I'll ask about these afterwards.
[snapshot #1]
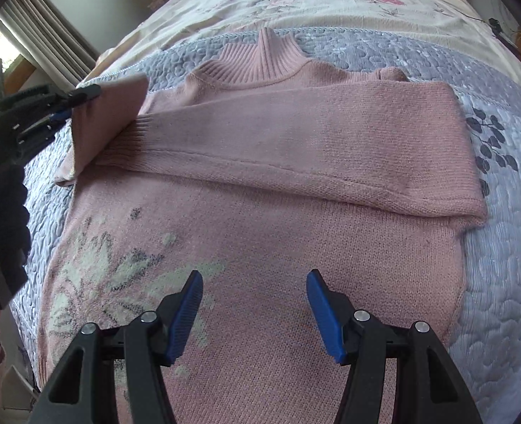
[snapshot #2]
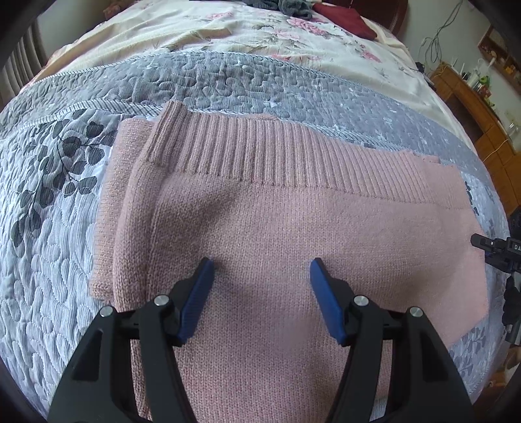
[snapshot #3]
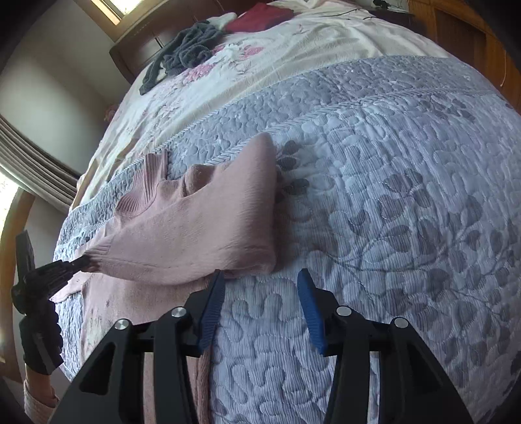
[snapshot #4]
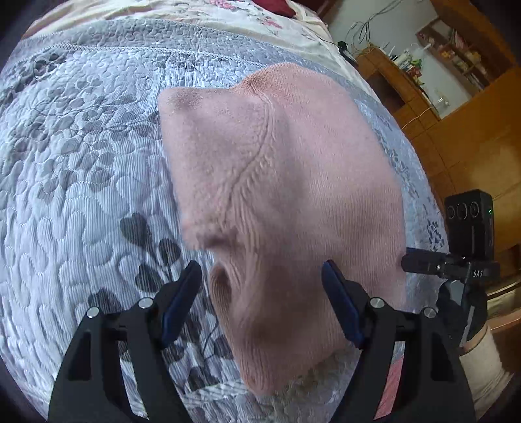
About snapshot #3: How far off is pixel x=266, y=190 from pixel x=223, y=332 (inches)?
5.5 in
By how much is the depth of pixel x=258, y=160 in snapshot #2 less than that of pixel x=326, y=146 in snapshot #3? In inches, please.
1.9 in
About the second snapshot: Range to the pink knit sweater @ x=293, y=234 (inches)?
5.3 in
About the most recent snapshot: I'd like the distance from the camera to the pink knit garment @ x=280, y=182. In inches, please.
4.7 in
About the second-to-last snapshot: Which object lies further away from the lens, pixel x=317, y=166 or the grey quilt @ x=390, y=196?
pixel x=317, y=166
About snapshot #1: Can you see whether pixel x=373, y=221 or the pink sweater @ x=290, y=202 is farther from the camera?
the pink sweater @ x=290, y=202
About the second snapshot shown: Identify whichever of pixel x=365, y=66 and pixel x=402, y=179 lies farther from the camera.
pixel x=365, y=66
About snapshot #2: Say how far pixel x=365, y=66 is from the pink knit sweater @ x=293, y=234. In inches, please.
22.3 in
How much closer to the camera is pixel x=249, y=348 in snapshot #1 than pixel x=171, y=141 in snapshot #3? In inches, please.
12.1 in
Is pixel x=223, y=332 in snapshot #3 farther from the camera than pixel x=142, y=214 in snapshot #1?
no
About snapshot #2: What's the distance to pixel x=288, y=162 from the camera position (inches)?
6.1 in
